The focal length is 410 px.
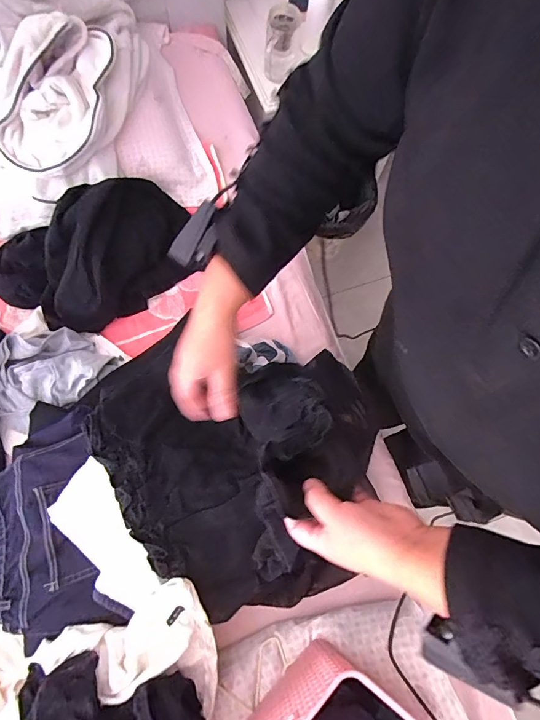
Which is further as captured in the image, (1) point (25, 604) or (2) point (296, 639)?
(2) point (296, 639)

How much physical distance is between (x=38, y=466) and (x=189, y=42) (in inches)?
39.02

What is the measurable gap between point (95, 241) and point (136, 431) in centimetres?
36.8

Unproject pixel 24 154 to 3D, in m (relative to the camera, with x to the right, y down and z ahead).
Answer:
(-0.470, -0.394, 0.740)

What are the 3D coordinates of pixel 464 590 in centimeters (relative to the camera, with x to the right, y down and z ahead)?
(14.2, 16.8, 32.2)

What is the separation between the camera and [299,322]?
33.13 inches

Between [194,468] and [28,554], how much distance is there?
280 millimetres

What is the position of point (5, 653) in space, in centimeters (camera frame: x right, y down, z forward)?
(-41.8, 45.8, 65.9)

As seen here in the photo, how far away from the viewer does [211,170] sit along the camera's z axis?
0.90 metres

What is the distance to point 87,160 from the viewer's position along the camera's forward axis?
2.506 feet

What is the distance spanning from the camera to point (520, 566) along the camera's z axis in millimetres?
333

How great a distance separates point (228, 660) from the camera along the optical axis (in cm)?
67.5

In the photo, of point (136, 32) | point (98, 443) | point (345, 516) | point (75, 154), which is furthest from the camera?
point (136, 32)

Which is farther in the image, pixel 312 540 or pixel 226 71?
pixel 226 71

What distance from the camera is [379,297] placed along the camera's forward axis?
1.39m

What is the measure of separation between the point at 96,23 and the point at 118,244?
44.2cm

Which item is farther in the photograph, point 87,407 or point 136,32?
point 136,32

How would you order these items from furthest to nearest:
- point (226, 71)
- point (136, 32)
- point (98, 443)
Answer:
1. point (226, 71)
2. point (136, 32)
3. point (98, 443)

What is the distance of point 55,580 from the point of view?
0.60 meters

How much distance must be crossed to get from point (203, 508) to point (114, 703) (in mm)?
270

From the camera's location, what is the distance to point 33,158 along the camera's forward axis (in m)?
0.74

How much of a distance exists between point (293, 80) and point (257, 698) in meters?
0.81

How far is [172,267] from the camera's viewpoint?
82.3 centimetres
